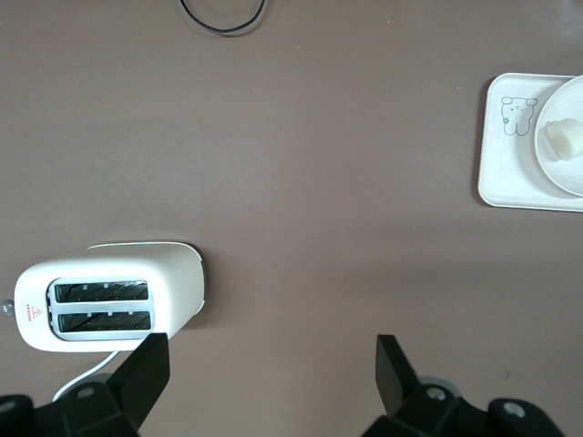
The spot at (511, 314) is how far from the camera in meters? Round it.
0.62 metres
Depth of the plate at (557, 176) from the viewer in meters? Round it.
0.60 metres
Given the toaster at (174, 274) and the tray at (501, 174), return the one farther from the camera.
The tray
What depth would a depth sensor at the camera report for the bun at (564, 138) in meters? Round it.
0.59 metres
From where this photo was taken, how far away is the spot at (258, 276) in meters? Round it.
0.63 metres
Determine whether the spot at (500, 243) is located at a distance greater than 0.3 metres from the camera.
Yes
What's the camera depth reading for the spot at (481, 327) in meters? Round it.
0.62 metres
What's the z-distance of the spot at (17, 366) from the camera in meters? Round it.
0.65 metres
